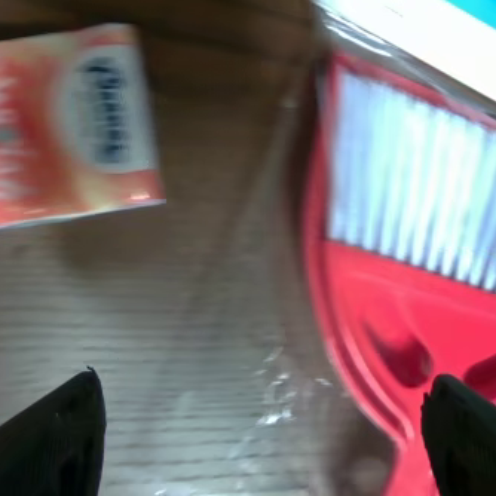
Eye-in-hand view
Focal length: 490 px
- Figure out the three-component gripper-frame offset to the tissue packet.
- left 7.1 cm / up 3.9 cm / forward 5.8 cm
